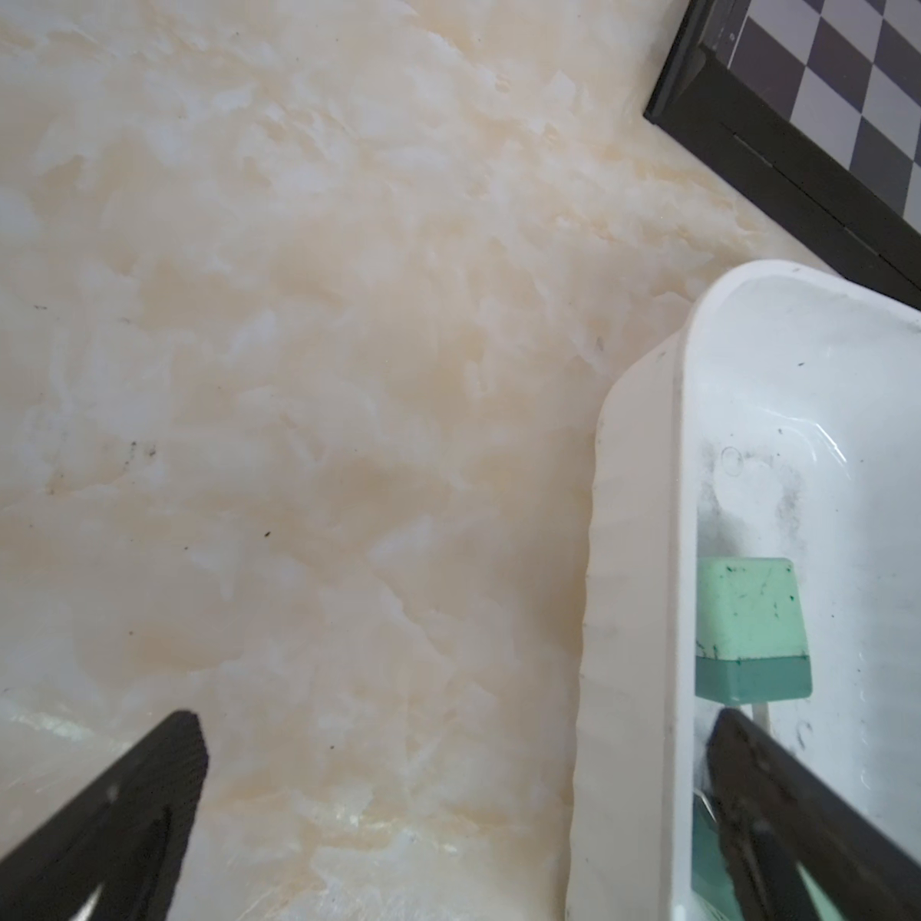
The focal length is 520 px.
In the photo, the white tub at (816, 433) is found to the right of the gripper.
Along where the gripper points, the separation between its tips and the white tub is 14.8 cm.
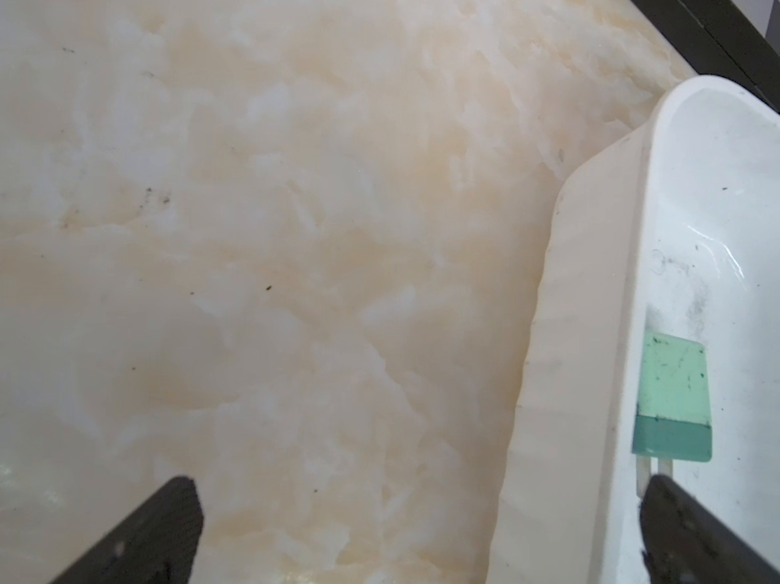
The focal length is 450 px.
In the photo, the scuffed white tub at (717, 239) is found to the right of the gripper.
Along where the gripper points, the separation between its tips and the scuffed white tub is 15.4 cm.
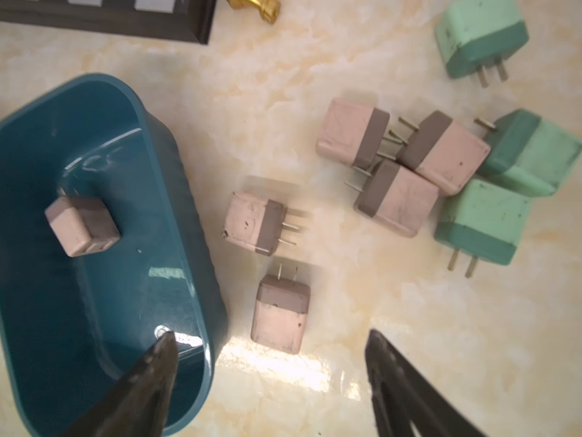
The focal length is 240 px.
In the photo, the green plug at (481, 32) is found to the right of the gripper.
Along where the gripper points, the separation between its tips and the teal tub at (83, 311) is 11.3 cm.
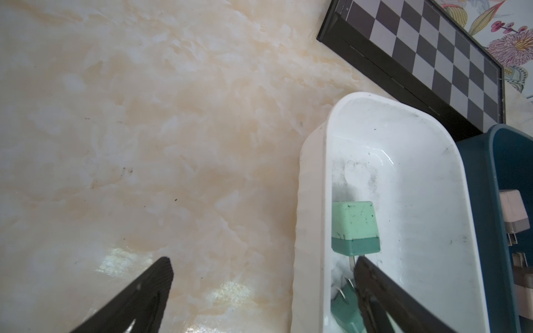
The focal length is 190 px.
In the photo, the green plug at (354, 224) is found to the right of the gripper.
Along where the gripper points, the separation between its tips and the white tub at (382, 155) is 15.1 cm.
